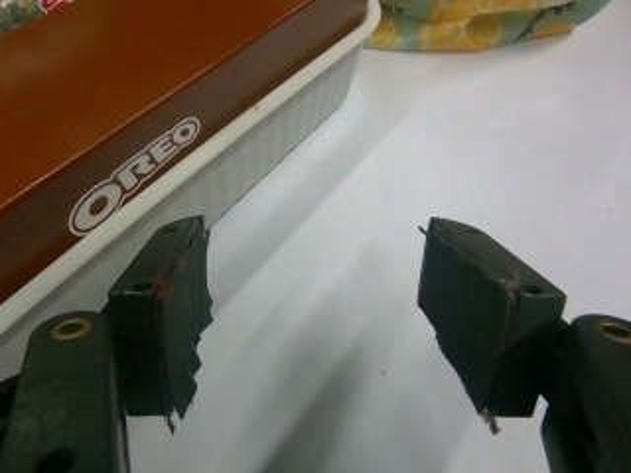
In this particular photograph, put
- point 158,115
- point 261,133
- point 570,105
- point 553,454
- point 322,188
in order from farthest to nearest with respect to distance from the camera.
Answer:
1. point 570,105
2. point 322,188
3. point 261,133
4. point 158,115
5. point 553,454

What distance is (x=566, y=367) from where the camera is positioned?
7.1 cm

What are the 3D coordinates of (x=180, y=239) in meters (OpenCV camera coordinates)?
(-0.029, 0.001, 0.089)

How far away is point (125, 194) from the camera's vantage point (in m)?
0.099

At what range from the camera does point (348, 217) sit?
15.7 cm

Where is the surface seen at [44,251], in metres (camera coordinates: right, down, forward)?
(-0.058, 0.003, 0.086)

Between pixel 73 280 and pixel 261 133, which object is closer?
pixel 73 280

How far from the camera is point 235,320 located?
0.130 m

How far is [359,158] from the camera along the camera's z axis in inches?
6.85

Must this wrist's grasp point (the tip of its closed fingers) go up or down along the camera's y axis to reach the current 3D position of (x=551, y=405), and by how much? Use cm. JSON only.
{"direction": "down", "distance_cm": 2.1}

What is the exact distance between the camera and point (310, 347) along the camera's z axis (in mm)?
129

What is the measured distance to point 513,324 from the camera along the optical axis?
2.94 inches

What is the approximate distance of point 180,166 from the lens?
0.357 ft

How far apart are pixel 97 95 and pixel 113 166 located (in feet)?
0.055

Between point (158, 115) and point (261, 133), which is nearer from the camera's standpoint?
point (158, 115)

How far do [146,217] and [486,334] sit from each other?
7.9 centimetres

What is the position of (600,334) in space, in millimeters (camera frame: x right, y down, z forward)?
(43, 15, 69)

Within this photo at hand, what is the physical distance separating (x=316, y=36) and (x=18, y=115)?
0.088m

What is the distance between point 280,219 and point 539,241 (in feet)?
0.310

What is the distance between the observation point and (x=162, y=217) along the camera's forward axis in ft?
0.347

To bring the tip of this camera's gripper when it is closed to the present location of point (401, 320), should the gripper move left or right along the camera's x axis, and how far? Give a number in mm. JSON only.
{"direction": "right", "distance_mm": 28}

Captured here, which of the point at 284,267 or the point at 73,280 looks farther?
the point at 284,267

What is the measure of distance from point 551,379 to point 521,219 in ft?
0.341

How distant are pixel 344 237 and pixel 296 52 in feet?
0.205

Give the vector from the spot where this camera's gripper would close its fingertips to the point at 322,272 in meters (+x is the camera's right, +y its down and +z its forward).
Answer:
(0.003, 0.005, 0.029)

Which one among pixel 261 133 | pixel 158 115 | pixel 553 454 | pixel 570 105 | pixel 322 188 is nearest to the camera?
pixel 553 454

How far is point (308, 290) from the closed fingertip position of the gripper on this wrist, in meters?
0.027
